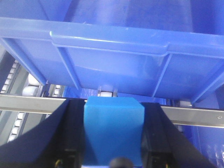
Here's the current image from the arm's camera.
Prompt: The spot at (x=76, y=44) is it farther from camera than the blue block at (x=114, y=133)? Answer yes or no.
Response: yes

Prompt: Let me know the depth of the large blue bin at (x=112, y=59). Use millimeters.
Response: I'd estimate 229 millimeters.

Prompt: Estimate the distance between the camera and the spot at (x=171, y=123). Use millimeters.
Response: That's 91 millimeters.

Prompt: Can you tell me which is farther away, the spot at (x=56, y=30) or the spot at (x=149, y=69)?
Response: My answer is the spot at (x=149, y=69).

